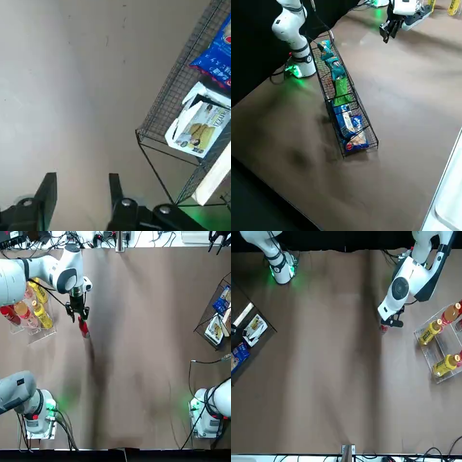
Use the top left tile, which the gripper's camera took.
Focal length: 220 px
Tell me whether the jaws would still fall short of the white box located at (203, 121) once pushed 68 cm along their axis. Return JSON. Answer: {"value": false}
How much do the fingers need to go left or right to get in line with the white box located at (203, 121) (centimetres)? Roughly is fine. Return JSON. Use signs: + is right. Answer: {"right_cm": 24}
